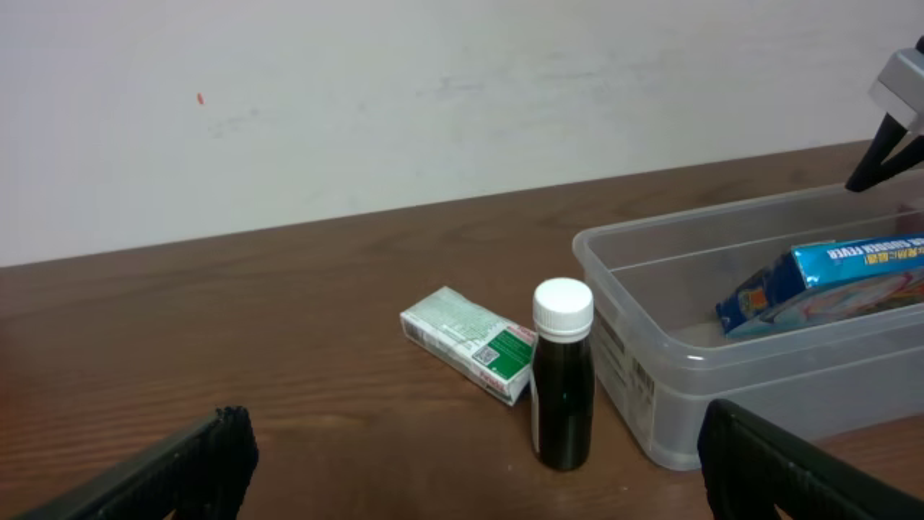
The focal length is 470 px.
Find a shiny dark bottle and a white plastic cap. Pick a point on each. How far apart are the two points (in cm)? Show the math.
Shiny dark bottle: at (562, 397), depth ~ 24.3 cm
White plastic cap: at (562, 306), depth ~ 22.5 cm
Gap across the image ~ 4.9 cm
Depth gap = 24.3 - 22.5 = 1.8 cm
Straight-line distance = sqrt(gap across the image**2 + depth gap**2) = sqrt(4.9**2 + 1.8**2) = 5.2 cm
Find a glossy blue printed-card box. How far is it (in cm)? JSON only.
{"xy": [823, 282], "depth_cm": 26.2}
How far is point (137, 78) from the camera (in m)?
0.507
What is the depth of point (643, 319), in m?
0.237
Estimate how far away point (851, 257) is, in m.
0.266
